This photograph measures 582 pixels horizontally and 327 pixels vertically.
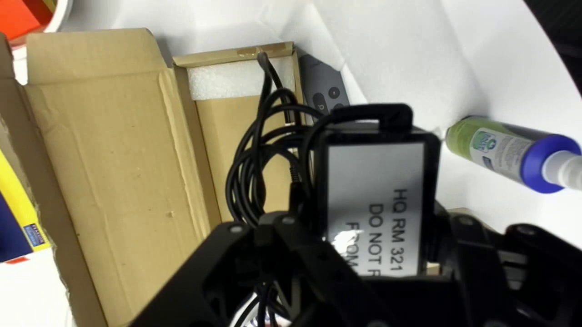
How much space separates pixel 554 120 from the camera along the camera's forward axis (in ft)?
1.322

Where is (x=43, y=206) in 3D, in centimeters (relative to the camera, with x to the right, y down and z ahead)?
(-21.6, 3.6, 28.8)

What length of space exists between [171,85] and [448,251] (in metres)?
0.301

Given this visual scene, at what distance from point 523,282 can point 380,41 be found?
0.990 ft

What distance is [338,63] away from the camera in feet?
1.209

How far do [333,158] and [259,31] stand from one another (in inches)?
10.92

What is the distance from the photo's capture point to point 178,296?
0.086m

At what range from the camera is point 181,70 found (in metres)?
0.345

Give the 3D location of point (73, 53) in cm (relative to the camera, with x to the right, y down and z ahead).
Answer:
(-18.7, -9.5, 28.4)

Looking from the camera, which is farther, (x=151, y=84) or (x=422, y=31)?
(x=422, y=31)

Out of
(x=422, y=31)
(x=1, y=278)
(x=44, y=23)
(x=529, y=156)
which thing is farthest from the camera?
(x=1, y=278)

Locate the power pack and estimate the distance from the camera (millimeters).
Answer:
(386, 168), 131 millimeters

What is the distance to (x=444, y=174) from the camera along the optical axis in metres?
0.416

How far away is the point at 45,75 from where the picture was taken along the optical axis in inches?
11.17

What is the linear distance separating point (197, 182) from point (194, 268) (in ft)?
0.886

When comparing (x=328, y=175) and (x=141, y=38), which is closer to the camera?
(x=328, y=175)

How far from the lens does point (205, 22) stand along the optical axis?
35.9cm

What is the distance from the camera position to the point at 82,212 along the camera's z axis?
0.318 metres
